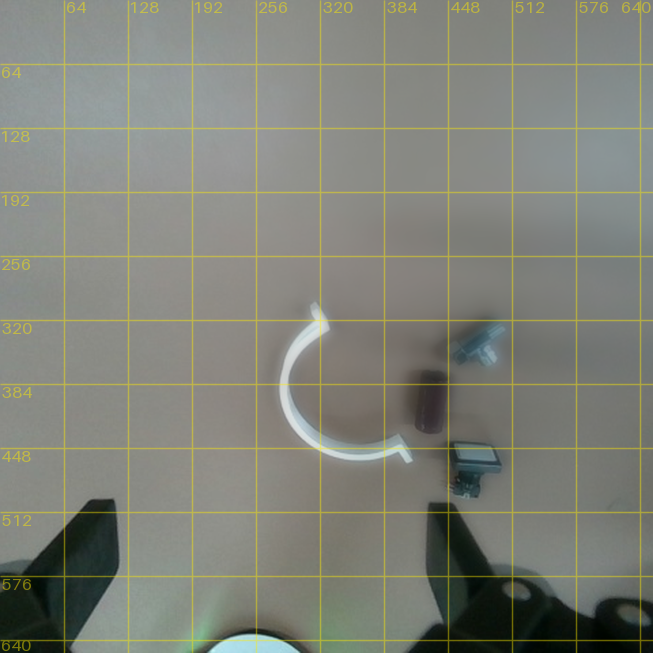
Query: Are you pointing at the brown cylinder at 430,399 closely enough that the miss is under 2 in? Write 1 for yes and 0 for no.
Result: 0
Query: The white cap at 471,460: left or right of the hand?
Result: Right.
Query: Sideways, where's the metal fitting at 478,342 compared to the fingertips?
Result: 7.2 in to the right.
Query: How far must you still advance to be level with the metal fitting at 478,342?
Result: Approximately 14.3 in.
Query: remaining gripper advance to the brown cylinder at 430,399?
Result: Approximately 14.8 in.
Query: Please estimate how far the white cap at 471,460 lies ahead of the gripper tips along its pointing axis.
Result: Approximately 15.0 in.
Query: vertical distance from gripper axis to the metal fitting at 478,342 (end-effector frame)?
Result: 0.8 in up.
